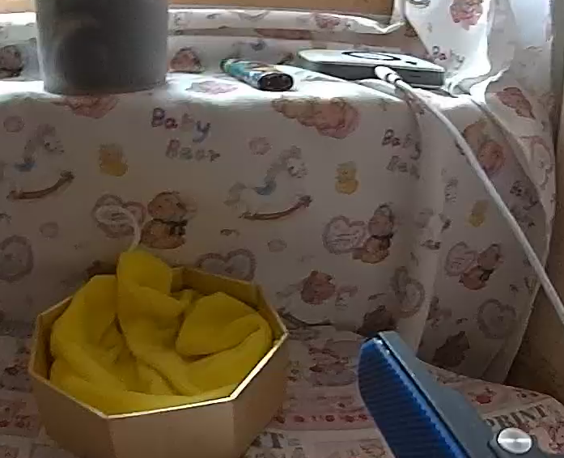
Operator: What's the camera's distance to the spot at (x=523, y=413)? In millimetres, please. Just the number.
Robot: 263
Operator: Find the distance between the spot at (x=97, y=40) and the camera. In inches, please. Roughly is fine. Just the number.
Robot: 9
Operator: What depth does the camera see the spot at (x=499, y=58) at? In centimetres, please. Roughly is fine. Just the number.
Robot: 30
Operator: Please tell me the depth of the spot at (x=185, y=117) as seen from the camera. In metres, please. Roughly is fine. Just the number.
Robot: 0.24
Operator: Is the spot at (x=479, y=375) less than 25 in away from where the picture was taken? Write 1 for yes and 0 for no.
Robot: 1
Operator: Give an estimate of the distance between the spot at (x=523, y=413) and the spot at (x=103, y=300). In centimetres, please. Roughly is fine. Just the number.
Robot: 26
